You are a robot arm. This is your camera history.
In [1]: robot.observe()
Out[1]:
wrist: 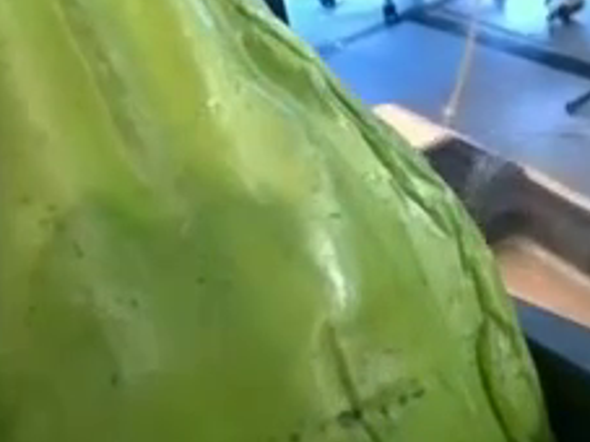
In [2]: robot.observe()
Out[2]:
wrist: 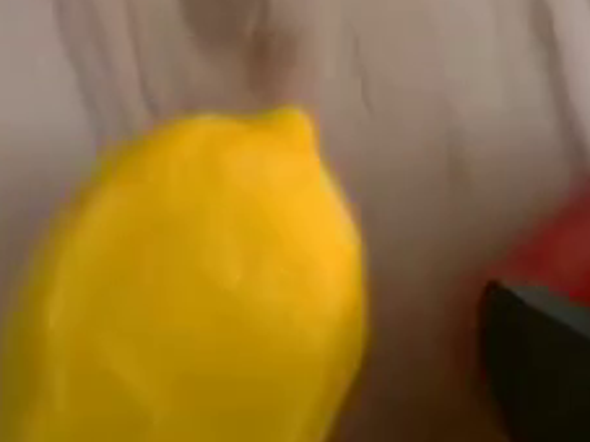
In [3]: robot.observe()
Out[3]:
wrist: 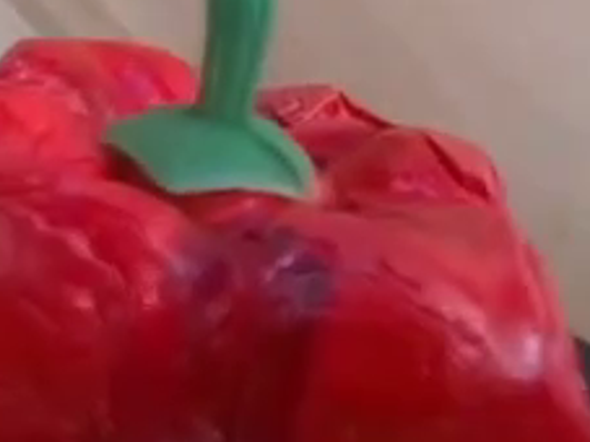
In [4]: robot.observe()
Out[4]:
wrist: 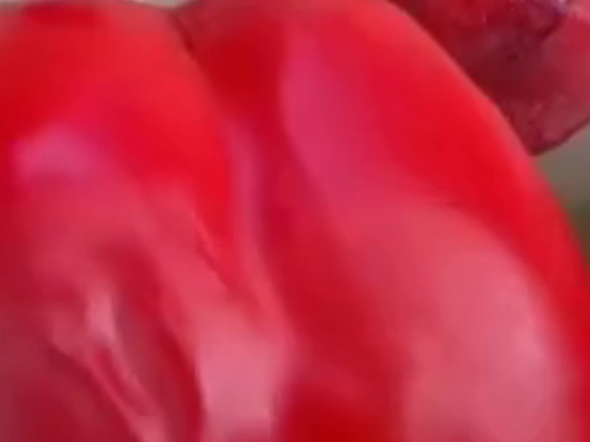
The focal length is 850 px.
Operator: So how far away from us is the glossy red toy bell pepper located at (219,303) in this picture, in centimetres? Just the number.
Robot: 6.5
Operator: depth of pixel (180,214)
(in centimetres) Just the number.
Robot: 6.6
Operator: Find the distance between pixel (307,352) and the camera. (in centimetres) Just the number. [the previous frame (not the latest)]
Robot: 6.4
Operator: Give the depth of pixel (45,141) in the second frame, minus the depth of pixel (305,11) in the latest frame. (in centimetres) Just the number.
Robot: 6.3
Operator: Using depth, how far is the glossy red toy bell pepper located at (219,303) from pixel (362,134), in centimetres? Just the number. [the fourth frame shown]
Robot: 1.9
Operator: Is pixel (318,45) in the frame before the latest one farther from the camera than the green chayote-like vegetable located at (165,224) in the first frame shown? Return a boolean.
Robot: True
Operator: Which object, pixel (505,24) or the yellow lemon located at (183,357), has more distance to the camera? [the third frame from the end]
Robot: pixel (505,24)
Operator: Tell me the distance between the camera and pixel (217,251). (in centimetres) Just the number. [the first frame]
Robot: 7.2
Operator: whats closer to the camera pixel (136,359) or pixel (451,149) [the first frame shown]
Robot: pixel (136,359)
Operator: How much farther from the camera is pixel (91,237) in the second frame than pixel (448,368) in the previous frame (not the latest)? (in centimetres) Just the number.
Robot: 3.8
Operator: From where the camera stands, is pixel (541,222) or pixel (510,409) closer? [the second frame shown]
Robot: pixel (510,409)
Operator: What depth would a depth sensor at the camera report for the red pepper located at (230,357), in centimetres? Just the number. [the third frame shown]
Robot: 6.6
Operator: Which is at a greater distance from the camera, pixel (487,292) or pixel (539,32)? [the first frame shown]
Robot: pixel (539,32)
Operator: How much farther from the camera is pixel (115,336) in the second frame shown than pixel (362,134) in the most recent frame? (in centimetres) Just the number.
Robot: 3.0
